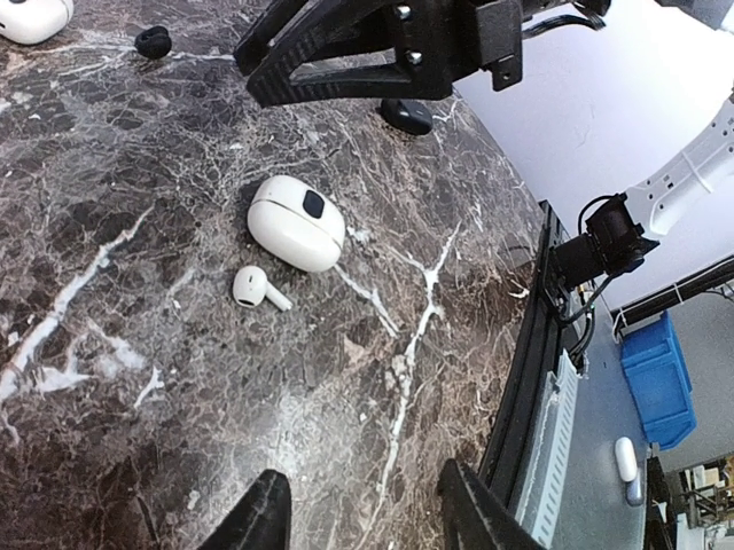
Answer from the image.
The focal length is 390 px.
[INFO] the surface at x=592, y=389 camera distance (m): 0.44
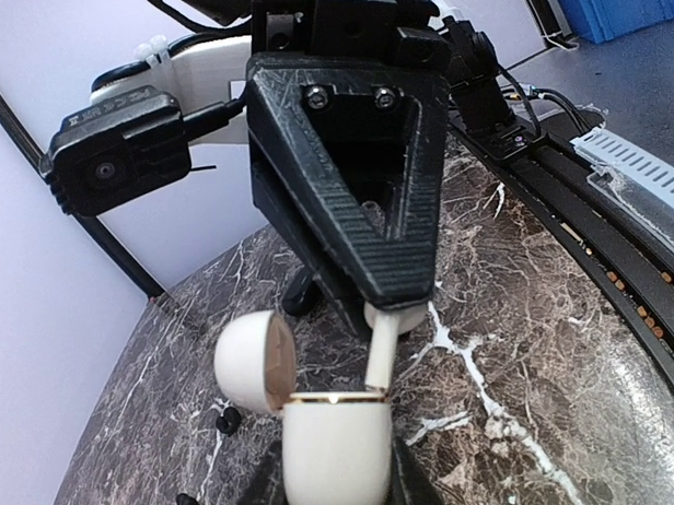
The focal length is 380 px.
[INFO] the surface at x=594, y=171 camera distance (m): 0.27
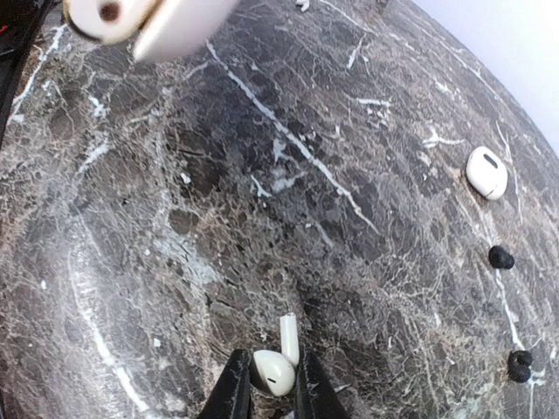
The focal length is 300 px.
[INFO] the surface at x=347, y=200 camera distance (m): 0.19
